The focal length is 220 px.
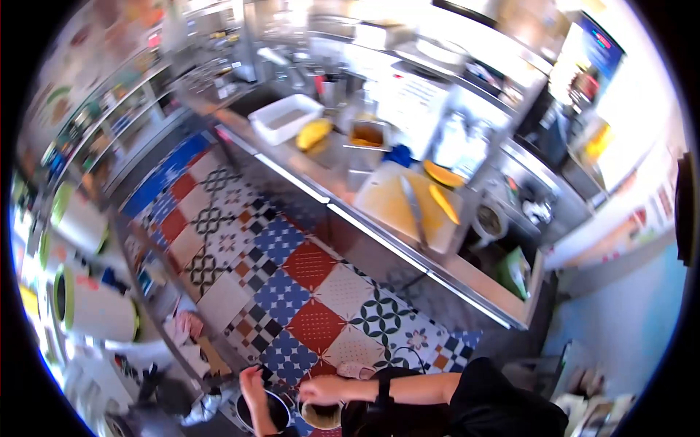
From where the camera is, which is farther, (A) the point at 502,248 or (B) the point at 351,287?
(B) the point at 351,287

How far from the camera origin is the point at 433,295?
54.65 inches

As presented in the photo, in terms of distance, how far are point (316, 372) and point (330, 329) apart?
1.066 ft

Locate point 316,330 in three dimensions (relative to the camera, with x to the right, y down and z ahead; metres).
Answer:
(-0.242, 0.794, 1.319)

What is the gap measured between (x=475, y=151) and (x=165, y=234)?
97.85 inches

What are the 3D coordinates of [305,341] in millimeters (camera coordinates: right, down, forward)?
(-311, 866, 1270)

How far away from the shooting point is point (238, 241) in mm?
1583

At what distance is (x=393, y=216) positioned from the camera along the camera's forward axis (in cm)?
82.1

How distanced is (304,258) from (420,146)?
1102 mm

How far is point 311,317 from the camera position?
4.459 ft

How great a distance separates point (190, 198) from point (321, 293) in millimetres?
1596

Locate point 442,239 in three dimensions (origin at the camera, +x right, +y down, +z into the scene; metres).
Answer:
(0.327, 0.109, 0.772)

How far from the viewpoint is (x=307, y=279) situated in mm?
1478

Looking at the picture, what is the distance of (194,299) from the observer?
1253 mm

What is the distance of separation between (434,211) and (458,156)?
306mm

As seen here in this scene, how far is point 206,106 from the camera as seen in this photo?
1555 mm

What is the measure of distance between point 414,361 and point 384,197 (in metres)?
1.168

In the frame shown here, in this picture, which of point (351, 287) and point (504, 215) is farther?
point (351, 287)

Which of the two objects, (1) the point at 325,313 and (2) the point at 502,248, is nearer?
(2) the point at 502,248

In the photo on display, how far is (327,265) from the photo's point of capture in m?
1.545

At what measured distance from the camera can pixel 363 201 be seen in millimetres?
860
